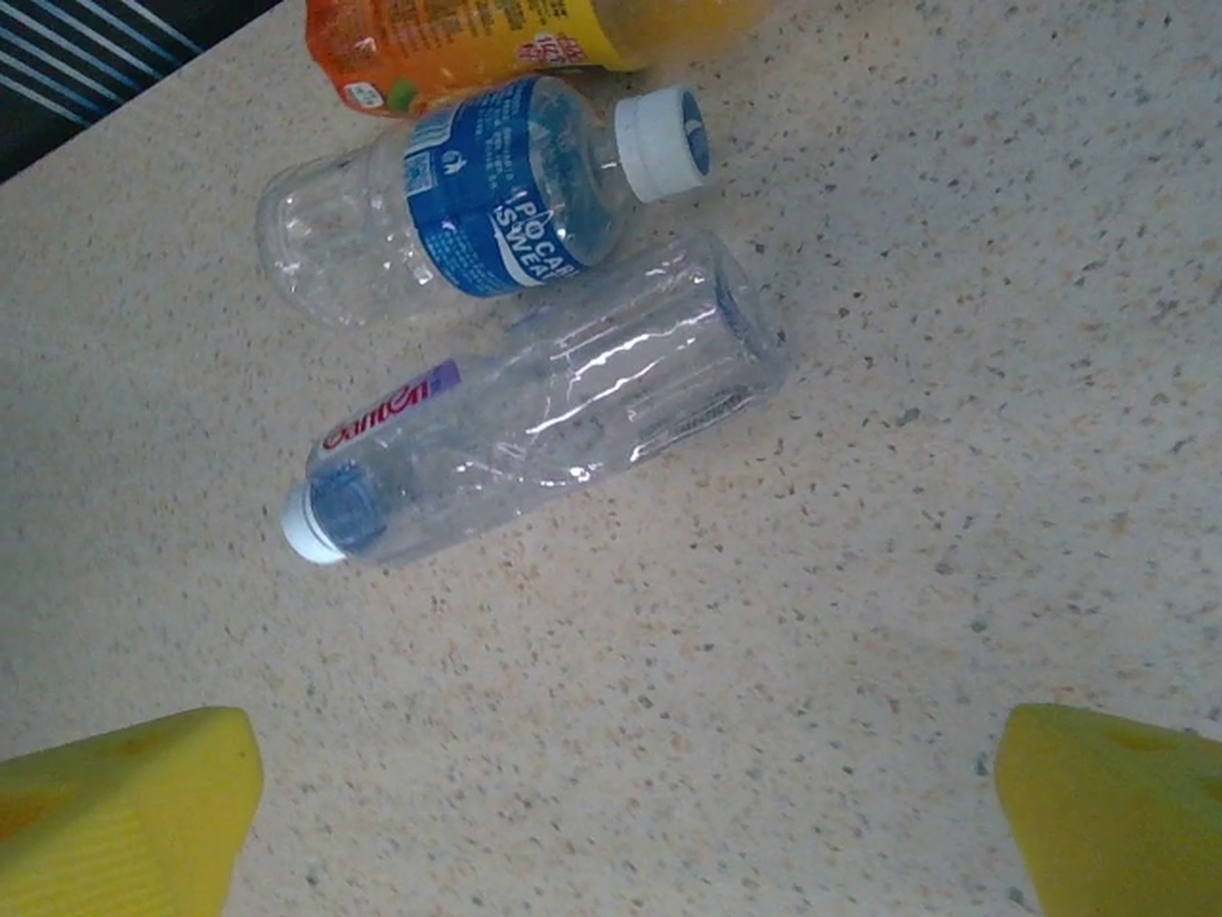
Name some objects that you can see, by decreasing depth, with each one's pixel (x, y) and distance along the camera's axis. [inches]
- clear plastic bottle: [514, 188]; 8.7 in
- clear plastic bottle: [663, 346]; 8.6 in

